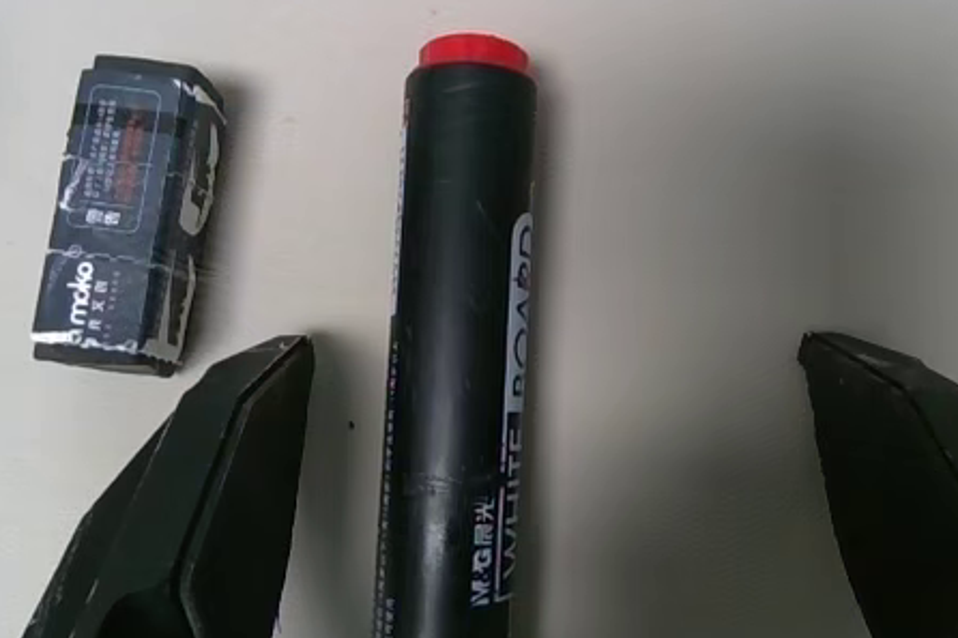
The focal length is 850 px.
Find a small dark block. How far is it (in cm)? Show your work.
Location: (129, 220)
Endpoints: (104, 369), (159, 62)
Apparent span = sqrt((159 - 104)**2 + (369 - 62)**2) = 312 px
True span ~ 4.3 cm
Distance from the camera = focal length * true span / apparent span = 850 * 4.3 / 312 = 11.7 cm
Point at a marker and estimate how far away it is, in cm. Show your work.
Location: (458, 361)
Endpoints: (390, 358), (525, 366)
Apparent span = sqrt((525 - 390)**2 + (366 - 358)**2) = 135 px
True span ~ 1.8 cm
Distance from the camera = focal length * true span / apparent span = 850 * 1.8 / 135 = 11.3 cm
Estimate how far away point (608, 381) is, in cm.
12.3
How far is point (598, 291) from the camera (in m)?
0.125
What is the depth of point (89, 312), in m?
0.113
